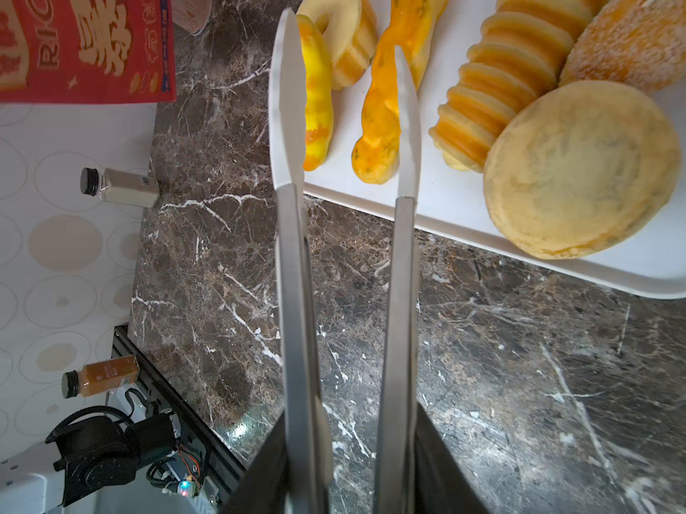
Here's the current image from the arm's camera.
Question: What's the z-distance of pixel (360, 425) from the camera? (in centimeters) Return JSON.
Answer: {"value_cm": 29.8}

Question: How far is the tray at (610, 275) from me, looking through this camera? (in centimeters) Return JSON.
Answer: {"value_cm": 18.3}

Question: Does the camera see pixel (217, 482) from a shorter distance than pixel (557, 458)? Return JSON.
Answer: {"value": false}

